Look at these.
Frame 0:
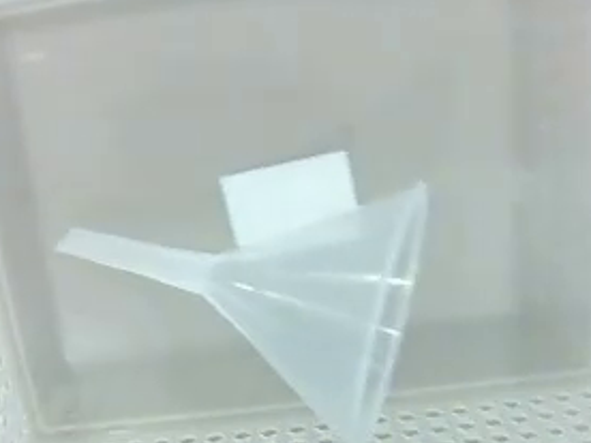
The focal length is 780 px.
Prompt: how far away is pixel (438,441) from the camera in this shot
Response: 30.2cm

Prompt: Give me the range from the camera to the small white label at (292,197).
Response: 30.5cm

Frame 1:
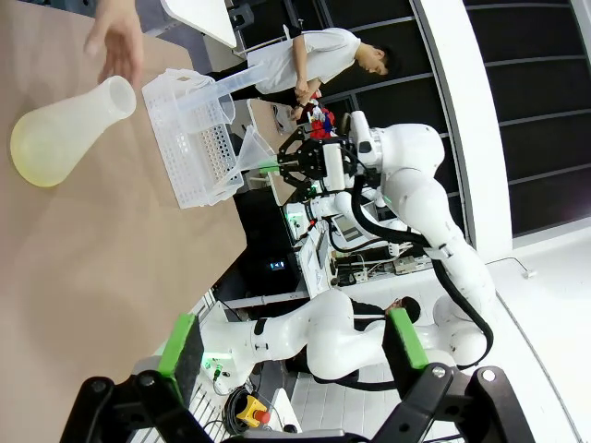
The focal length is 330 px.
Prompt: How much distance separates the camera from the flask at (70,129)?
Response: 27.8cm

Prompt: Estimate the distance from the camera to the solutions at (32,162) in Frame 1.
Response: 29.2cm

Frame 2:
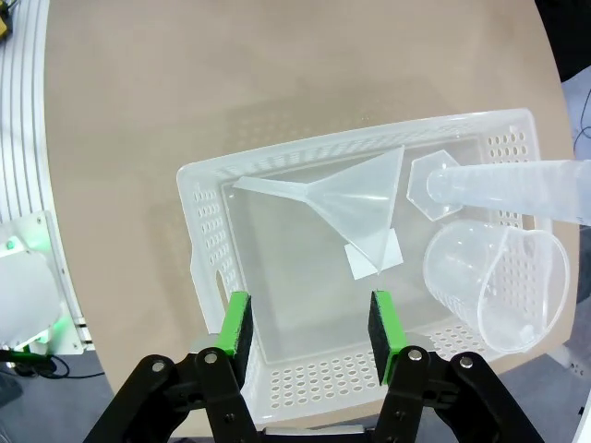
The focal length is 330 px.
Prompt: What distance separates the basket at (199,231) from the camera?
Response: 22.7cm

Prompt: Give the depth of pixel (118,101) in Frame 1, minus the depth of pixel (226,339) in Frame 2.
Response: 18.1cm

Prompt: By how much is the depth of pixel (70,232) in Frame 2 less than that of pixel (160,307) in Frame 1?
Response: 23.3cm

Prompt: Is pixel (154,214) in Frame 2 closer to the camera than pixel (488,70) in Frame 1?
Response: Yes

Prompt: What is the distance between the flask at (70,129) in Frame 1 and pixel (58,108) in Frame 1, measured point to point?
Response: 2.8cm

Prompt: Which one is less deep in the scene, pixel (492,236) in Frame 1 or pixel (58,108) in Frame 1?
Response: Pixel (58,108) in Frame 1

